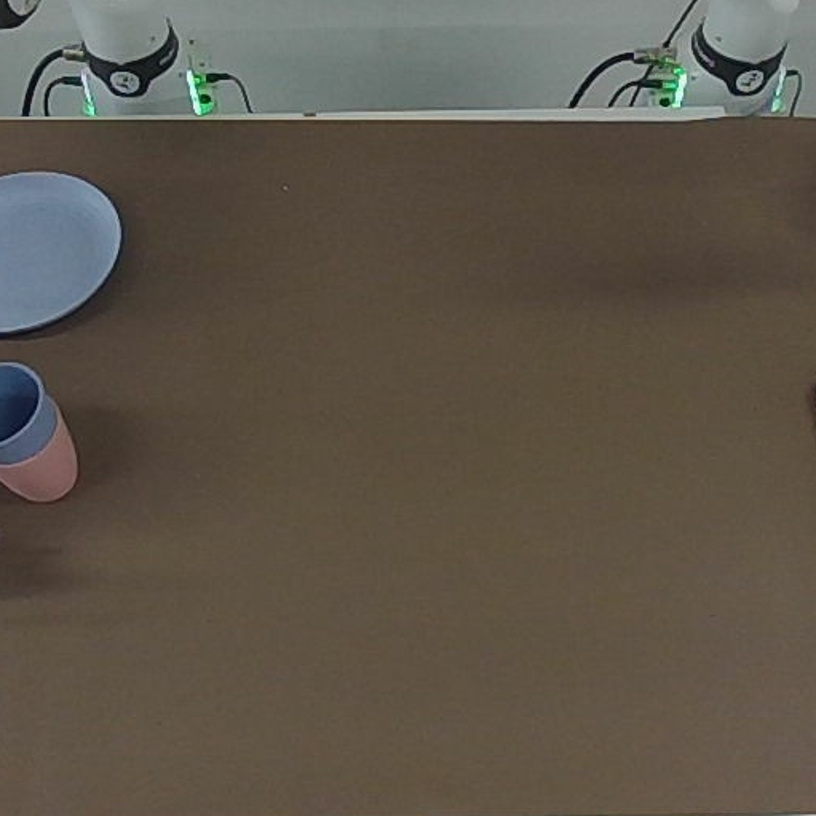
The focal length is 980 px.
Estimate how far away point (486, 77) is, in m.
2.010
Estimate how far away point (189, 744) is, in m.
0.817
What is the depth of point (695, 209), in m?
1.170
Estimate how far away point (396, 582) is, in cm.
89.9
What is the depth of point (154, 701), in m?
0.833
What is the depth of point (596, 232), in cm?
114.4
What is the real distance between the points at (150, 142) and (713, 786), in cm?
93.2
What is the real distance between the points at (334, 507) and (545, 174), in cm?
49.6
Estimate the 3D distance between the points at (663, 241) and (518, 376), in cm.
25.5
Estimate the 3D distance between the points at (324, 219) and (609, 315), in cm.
34.7
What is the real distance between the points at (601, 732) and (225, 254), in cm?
63.6
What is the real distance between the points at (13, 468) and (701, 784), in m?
0.637
